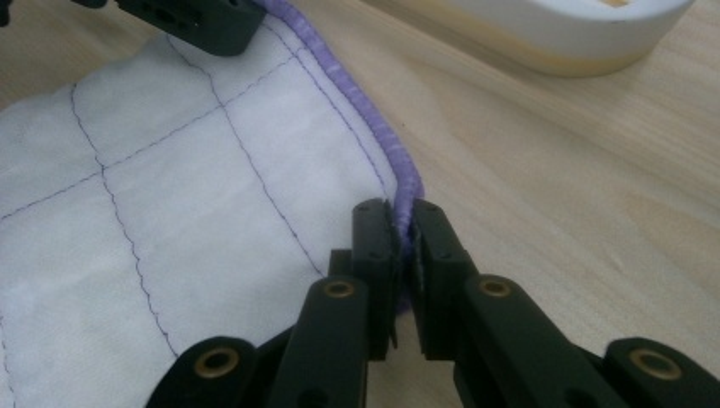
which farther the spot at (41, 130) vs the spot at (116, 46): spot at (116, 46)
3D distance between the spot at (578, 245) and the spot at (41, 130) (centimetres): 18.5
measured depth of the spot at (77, 164) (centimetres): 12.2
